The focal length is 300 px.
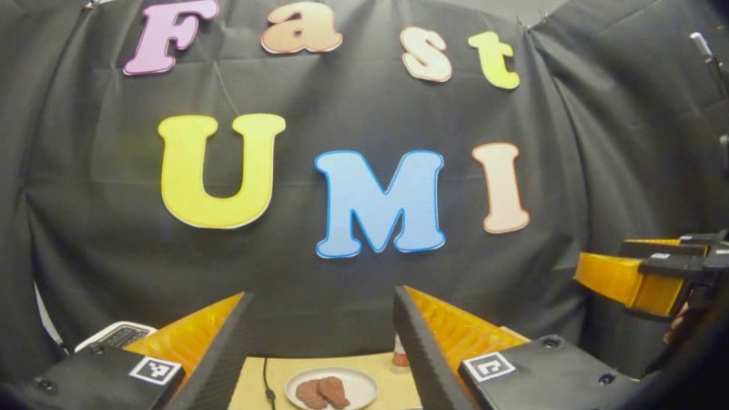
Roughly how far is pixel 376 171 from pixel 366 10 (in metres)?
0.717

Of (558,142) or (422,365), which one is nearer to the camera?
(422,365)

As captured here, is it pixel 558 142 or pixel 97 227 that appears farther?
pixel 558 142

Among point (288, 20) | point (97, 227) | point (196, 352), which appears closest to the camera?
point (196, 352)

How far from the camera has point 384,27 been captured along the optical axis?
33.99 inches

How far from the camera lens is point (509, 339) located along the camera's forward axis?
0.312ft

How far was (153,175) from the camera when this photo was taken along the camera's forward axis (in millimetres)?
629

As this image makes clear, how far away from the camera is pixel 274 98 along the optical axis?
74.3 cm

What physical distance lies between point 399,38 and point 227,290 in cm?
106.7

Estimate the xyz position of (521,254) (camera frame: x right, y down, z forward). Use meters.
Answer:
(0.510, 0.197, 0.837)

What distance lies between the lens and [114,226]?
0.583m

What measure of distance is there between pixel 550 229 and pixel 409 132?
2.039 feet

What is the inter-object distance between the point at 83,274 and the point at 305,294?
2.290 feet

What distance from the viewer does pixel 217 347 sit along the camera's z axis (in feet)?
0.300

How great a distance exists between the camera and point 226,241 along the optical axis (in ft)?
2.256

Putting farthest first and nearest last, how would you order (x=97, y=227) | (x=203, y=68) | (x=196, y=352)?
(x=203, y=68), (x=97, y=227), (x=196, y=352)

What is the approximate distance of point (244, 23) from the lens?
74.4 centimetres

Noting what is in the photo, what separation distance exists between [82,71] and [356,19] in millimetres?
1051

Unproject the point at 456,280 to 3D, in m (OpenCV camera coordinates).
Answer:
(0.279, 0.260, 0.821)

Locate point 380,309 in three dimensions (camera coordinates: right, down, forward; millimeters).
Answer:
(56, 340, 788)

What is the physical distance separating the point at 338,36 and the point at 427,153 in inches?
20.93

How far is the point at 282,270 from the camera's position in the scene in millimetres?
727
